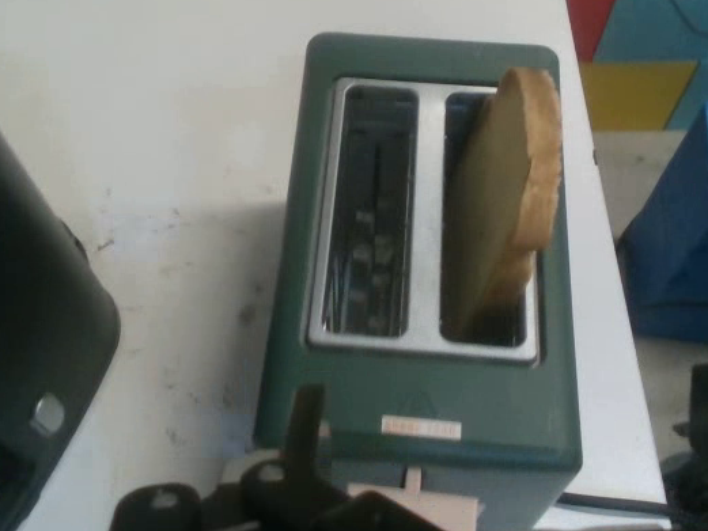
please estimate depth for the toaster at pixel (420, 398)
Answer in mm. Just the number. 319
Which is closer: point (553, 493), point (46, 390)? point (553, 493)
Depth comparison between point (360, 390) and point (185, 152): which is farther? point (185, 152)
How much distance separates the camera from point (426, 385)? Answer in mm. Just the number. 321
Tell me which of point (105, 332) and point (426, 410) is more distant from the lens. point (105, 332)
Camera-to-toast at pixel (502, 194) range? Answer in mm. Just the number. 342
